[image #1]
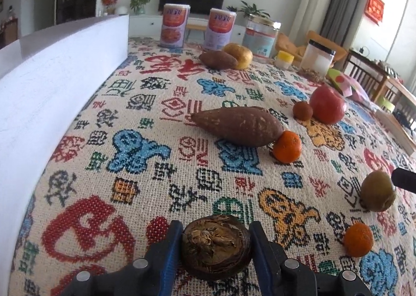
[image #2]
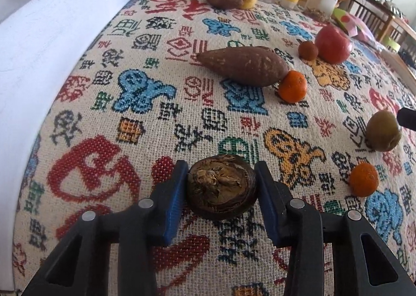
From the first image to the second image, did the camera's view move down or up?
Down
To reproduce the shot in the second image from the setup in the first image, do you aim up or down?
Down
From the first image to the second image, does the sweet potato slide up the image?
Yes
